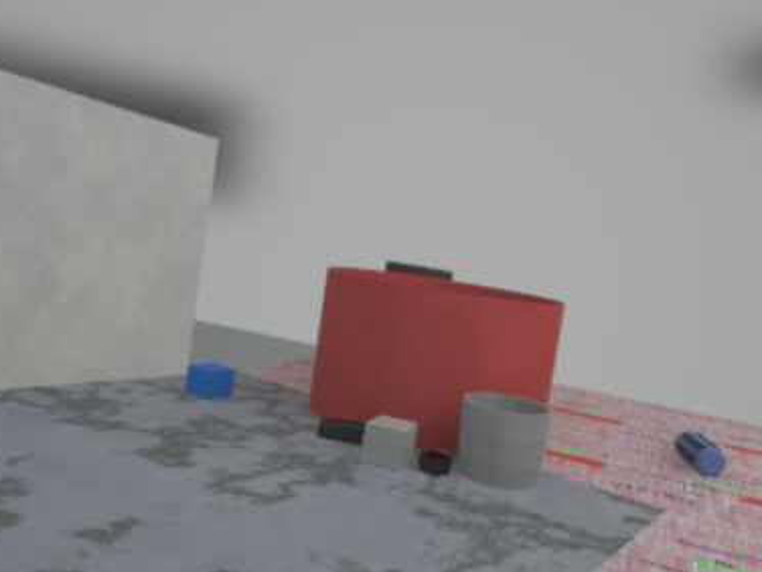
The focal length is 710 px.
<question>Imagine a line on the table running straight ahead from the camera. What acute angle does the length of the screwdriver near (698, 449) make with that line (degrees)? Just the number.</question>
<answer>5</answer>
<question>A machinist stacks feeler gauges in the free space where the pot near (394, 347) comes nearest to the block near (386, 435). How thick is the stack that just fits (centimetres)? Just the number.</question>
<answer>3.1</answer>
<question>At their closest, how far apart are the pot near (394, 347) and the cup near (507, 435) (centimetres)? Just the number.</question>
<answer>1.4</answer>
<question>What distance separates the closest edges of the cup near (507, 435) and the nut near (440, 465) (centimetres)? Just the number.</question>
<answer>0.7</answer>
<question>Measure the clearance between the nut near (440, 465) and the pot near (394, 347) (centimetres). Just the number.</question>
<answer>3.6</answer>
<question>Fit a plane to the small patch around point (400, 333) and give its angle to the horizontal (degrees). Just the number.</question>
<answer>90</answer>
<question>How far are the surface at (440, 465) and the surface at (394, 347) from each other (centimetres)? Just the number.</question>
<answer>9.6</answer>
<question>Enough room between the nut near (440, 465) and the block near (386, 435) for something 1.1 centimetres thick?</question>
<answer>Nope</answer>
